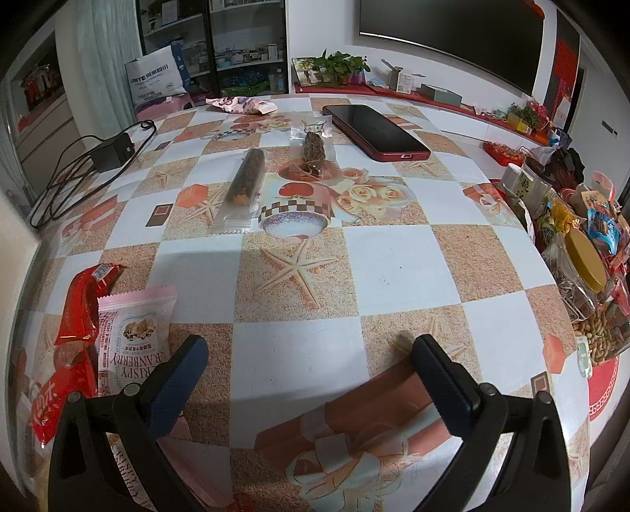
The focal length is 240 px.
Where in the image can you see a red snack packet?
(79,311)

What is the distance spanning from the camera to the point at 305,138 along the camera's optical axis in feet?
0.725

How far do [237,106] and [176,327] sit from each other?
0.336 meters

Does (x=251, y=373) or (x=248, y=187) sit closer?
(x=251, y=373)

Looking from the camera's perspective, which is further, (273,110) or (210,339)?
(273,110)

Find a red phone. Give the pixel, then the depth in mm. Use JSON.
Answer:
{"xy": [374, 130], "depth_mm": 234}

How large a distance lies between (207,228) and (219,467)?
0.146 metres

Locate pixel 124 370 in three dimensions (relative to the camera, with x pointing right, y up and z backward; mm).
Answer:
(-87, -48, -82)

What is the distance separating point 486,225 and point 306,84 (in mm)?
1635

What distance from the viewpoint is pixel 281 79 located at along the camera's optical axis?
3.859 ft

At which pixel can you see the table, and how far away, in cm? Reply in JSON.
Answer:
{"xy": [402, 256], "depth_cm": 14.2}

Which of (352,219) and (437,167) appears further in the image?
(437,167)

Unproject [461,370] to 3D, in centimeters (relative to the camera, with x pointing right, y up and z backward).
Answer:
(5.6, -3.8, -7.1)

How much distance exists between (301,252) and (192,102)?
1.468 m

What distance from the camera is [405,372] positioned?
4.02 inches

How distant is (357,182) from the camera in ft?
0.611

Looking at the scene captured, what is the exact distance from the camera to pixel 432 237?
5.98 inches

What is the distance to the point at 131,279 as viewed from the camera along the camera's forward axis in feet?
0.437

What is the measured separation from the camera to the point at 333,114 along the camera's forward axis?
10.37 inches

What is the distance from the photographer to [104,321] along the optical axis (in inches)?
3.69

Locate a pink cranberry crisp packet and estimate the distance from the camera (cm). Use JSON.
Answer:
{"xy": [134, 335], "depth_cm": 9.3}
